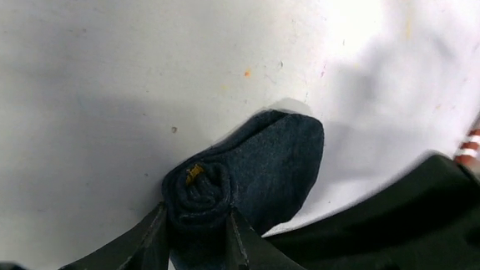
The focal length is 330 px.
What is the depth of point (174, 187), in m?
0.146
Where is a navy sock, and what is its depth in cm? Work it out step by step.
Location: (267, 165)
Edge pixels: (176, 269), (291, 111)
Apparent size = √((291 - 176)² + (269 - 111)²) = 195 px
Actual size ≈ 10.0 cm
Distance = focal length · actual size / apparent size = 330 · 10.0 / 195 = 16.9 cm
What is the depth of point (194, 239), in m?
0.143
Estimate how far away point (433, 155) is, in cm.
15.4
